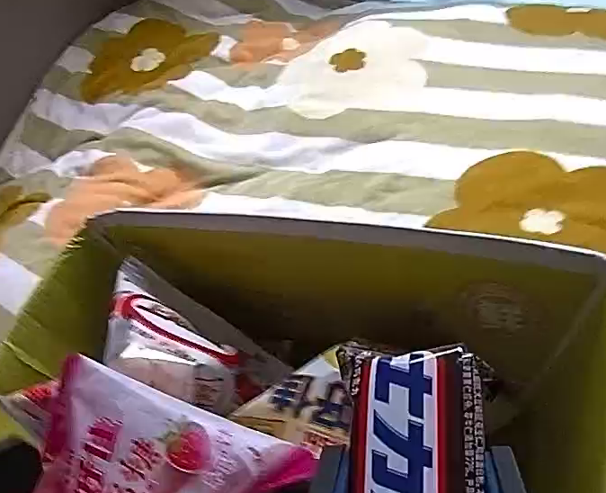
Which sits closer to the camera, the surface at (596, 433) or the surface at (554, 113), in this frame? Answer: The surface at (596, 433).
Give the depth of the surface at (38, 405) relative to the camera. Answer: Around 22.1 centimetres.
Find the distance between the surface at (584, 231) and the camera. Answer: Around 55.4 centimetres.
Out of the surface at (4, 111) and the surface at (103, 285), which is closer in? Answer: The surface at (103, 285).
Need depth of the surface at (521, 323) from the camera. Answer: Around 21.3 centimetres.
How far apart, point to point, are the surface at (596, 433) and the surface at (38, 405)? Answer: Around 22.5 centimetres.
